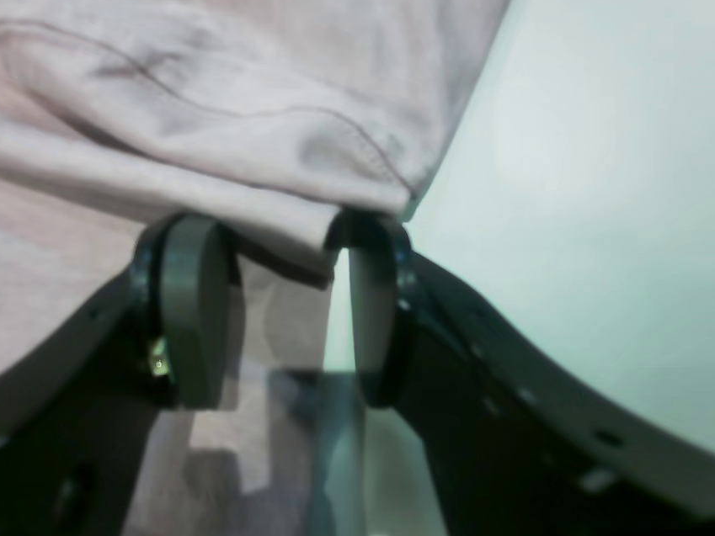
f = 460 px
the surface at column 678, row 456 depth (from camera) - 5.2cm
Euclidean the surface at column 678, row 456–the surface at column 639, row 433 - 0.4cm
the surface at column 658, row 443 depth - 5.4cm
